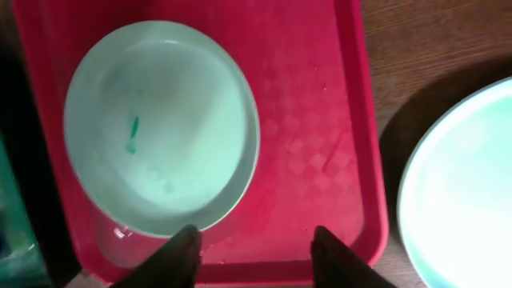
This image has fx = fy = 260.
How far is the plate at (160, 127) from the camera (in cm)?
24.2
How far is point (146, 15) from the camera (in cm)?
23.6
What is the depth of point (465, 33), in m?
0.185
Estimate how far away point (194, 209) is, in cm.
24.6
